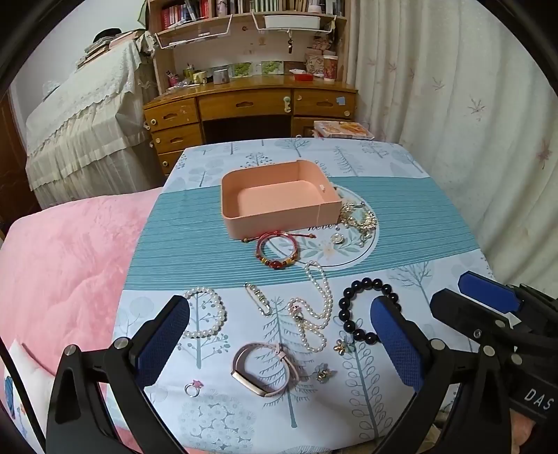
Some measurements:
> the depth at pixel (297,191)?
15.7 in, roughly.
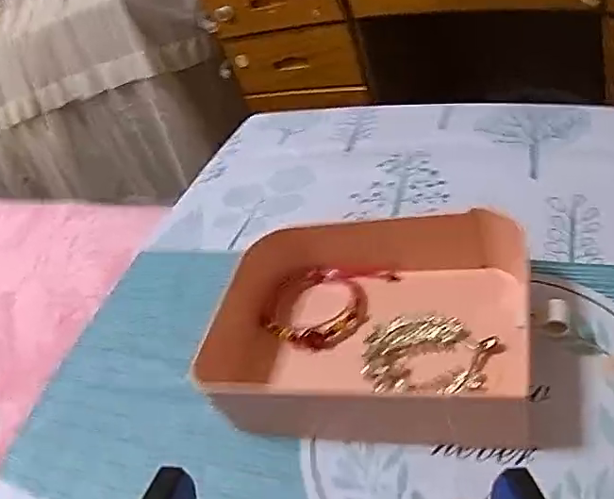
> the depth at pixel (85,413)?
14.8 in, roughly.
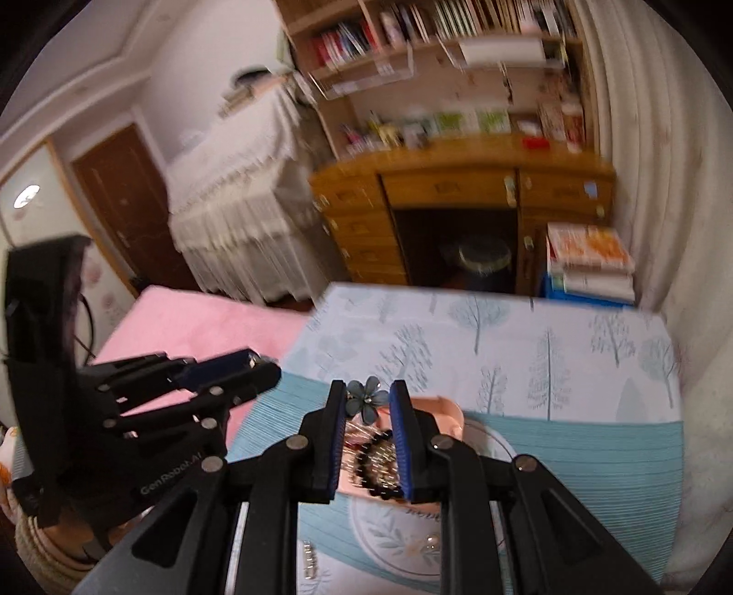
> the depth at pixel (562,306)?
14.7 in, roughly.
